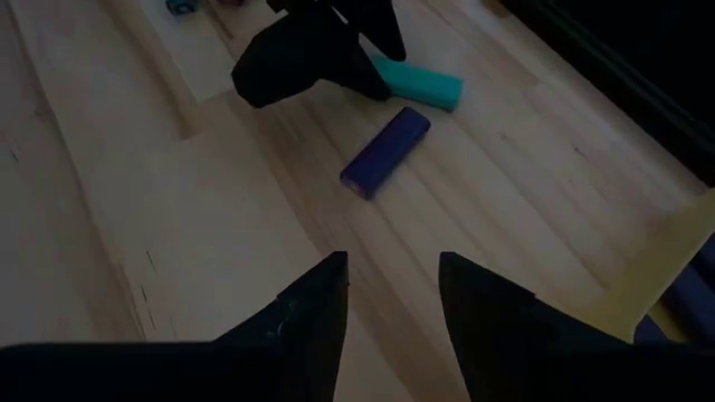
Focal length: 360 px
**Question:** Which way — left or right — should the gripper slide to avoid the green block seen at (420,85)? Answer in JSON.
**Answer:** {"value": "left"}

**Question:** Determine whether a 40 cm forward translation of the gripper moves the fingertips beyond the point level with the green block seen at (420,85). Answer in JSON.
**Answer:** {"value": true}

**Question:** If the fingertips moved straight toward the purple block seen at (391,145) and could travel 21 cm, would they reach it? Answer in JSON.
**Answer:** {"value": true}

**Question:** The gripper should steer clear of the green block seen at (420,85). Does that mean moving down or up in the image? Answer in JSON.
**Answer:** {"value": "down"}

